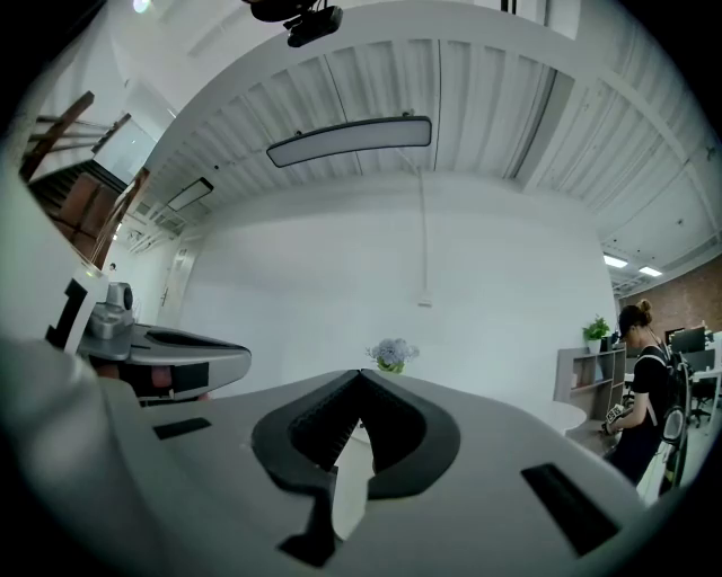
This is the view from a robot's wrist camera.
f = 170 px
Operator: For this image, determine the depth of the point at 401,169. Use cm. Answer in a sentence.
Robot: The camera is separated from the point at 401,169 by 149.6 centimetres.
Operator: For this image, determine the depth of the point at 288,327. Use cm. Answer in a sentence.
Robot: The camera is separated from the point at 288,327 by 124.4 centimetres.
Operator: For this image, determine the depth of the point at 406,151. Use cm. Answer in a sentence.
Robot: The camera is separated from the point at 406,151 by 128.8 centimetres.
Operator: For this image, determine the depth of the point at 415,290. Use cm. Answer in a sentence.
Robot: The camera is separated from the point at 415,290 by 111.9 centimetres.
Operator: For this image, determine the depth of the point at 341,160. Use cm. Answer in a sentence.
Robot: The camera is separated from the point at 341,160 by 145.7 centimetres.
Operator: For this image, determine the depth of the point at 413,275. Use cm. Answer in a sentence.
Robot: The camera is separated from the point at 413,275 by 115.5 centimetres.
